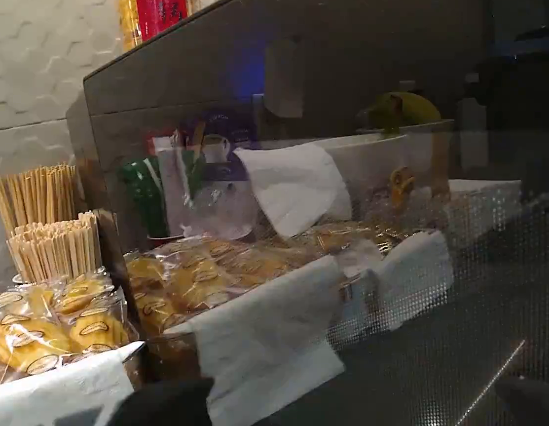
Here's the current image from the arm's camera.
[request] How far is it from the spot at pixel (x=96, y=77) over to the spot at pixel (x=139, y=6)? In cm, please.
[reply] 24.9 cm
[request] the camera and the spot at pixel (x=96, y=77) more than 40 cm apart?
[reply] no
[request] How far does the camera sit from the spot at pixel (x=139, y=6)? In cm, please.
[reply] 53.8 cm
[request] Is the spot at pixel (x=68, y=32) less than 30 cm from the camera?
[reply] no
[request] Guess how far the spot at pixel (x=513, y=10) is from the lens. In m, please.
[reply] 0.113 m
